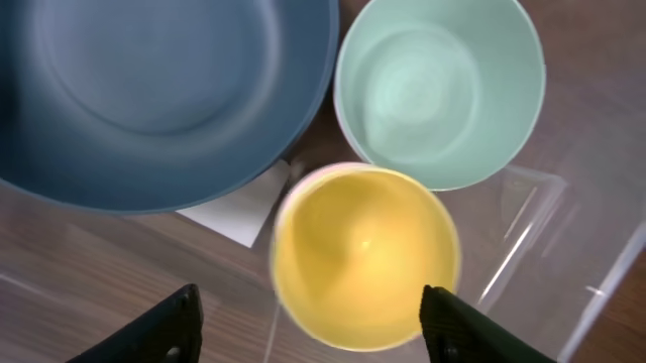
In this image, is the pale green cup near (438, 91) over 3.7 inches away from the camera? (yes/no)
yes

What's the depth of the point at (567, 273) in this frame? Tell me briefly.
11.3 inches.

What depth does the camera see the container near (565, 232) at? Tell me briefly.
Around 11.1 inches.

